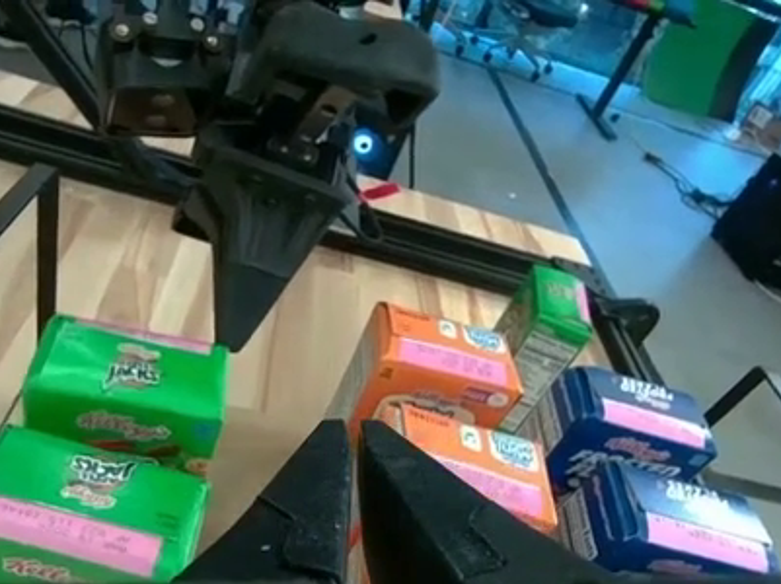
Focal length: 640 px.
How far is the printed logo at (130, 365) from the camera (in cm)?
24.0
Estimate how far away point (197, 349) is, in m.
0.258
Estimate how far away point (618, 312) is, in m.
0.671
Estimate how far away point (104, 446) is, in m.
0.250
